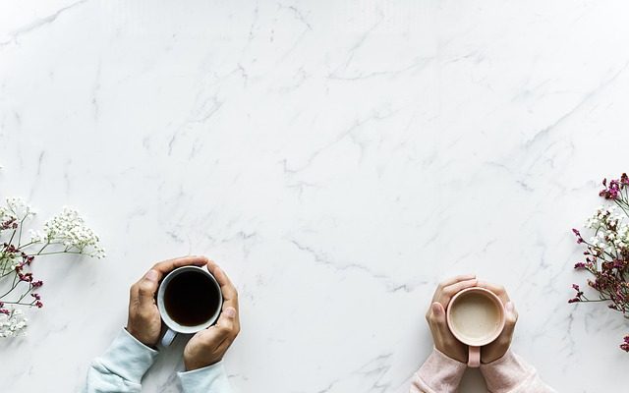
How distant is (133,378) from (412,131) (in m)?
0.74

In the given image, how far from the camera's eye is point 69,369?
1.56 m

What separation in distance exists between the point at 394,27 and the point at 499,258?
52 centimetres

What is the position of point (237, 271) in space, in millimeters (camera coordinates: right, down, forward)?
(-157, 153, 1568)

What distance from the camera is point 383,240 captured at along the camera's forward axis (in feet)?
5.15

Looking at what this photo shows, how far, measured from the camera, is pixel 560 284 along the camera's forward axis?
5.15ft

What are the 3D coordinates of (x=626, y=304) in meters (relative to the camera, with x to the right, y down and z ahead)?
(0.62, 0.21, 1.53)

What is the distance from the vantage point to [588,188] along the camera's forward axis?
1579 mm

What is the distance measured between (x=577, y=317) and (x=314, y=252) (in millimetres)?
550

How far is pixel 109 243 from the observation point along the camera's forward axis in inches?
62.0

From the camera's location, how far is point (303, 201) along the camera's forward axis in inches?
61.9

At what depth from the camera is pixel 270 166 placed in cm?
157

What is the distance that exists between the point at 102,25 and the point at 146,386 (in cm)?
74

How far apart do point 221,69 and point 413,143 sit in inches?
16.5

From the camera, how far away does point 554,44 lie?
5.18 ft

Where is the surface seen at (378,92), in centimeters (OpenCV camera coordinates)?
(13, -21, 157)

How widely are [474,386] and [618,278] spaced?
14.2 inches

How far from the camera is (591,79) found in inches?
62.2
